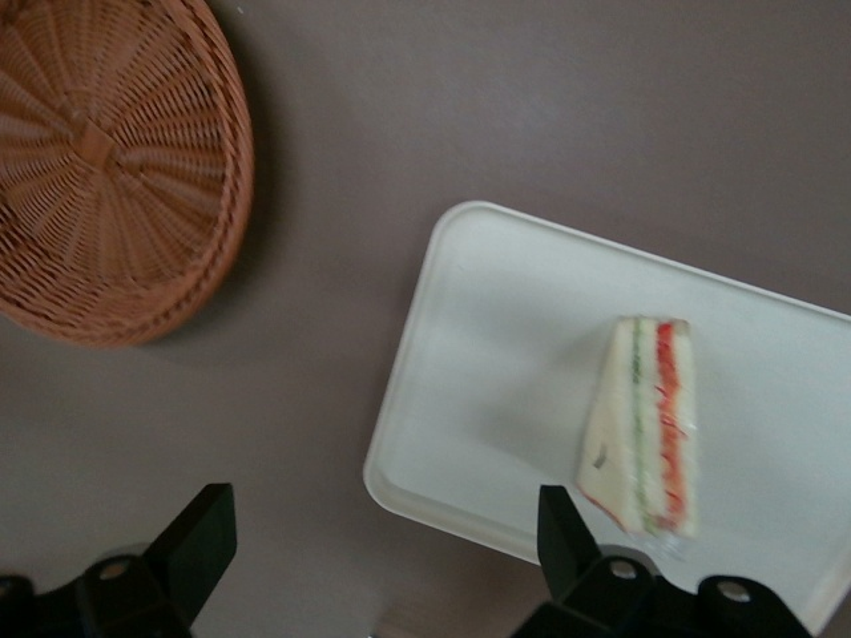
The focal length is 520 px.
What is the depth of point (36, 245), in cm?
42.3
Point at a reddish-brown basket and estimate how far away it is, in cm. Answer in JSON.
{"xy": [107, 160], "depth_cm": 39.6}
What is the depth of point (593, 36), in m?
0.33
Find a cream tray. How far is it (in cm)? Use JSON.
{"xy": [505, 372], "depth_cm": 39.5}
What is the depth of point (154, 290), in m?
0.41
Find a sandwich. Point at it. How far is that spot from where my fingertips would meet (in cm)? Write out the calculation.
Where the fingertips would meet: at (390, 491), depth ≈ 16.3 cm
Sandwich: at (645, 425), depth ≈ 32.1 cm
Forward = object depth − fingertip depth = 32.1 − 16.3 = 15.8 cm
Right of the fingertips ≈ 14.7 cm
Down from the fingertips ≈ 1.0 cm
Total distance = √(forward² + right² + down²) = √(15.8² + 14.7² + 1.0²) = 21.6 cm
